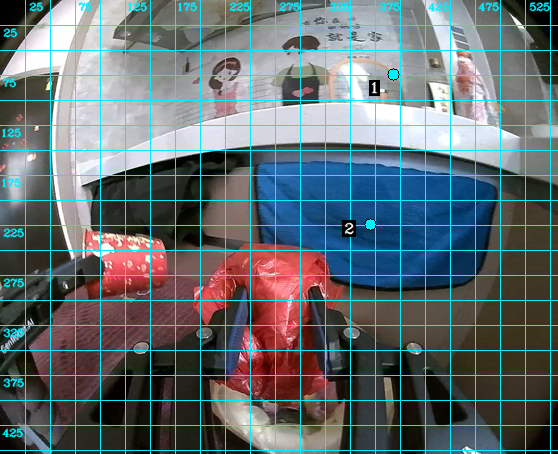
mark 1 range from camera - 527mm
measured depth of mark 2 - 263mm
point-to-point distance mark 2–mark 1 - 699mm
